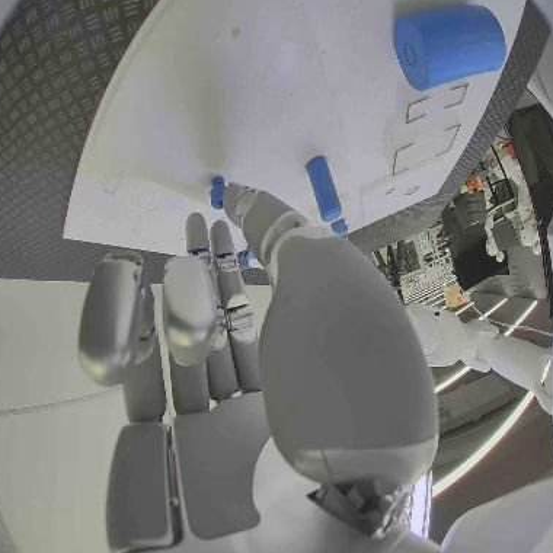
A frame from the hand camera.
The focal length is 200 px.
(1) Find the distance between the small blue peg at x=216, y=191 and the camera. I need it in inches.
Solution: 5.0 in
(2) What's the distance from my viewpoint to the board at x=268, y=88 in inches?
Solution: 3.3 in
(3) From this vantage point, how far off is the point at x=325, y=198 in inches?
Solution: 4.8 in
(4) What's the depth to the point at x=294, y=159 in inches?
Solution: 5.4 in
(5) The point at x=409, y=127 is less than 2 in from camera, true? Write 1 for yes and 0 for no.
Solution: 0
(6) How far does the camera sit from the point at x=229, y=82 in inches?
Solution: 3.0 in
